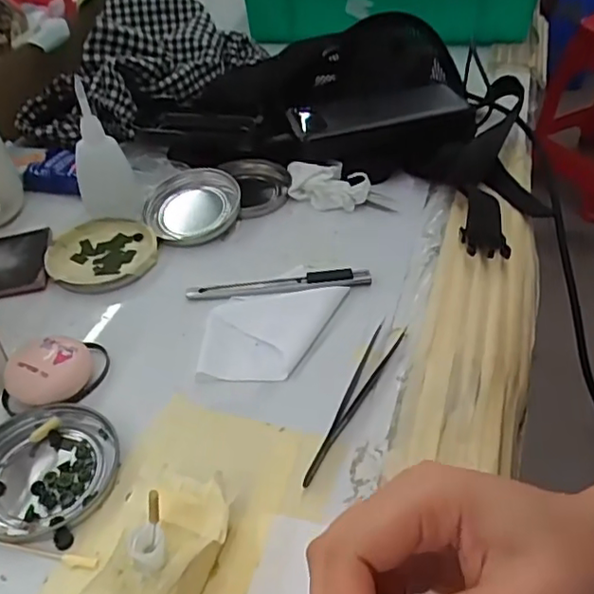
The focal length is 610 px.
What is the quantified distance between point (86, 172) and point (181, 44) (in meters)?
0.233

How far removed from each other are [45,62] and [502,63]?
48.5cm

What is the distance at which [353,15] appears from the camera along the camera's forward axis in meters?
0.748

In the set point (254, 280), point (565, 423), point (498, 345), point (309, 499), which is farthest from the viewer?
point (565, 423)

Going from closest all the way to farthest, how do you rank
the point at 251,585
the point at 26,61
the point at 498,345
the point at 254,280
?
the point at 251,585 < the point at 498,345 < the point at 254,280 < the point at 26,61

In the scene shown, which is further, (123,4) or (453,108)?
(123,4)

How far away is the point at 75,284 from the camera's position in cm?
43.2

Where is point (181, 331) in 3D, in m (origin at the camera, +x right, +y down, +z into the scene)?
(-0.075, 0.022, 0.396)

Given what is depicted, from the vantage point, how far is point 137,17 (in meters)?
0.663

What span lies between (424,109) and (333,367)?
25.9 centimetres

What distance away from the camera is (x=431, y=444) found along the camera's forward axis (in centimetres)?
32.5

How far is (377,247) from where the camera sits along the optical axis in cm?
44.6

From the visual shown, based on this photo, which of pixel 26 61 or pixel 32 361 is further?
pixel 26 61

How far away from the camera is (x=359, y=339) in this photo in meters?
0.384

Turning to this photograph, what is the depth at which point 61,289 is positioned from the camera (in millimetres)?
433

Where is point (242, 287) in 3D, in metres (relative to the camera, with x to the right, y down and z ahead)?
(-0.038, -0.007, 0.422)

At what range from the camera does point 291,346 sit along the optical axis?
0.380 meters

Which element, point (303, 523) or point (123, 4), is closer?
point (303, 523)

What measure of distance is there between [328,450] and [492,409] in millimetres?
96

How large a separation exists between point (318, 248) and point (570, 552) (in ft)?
0.943

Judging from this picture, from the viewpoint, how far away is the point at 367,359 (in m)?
0.376

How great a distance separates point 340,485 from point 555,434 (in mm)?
1167

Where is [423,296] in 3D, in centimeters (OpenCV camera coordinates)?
(8.5, -0.1, 41.4)
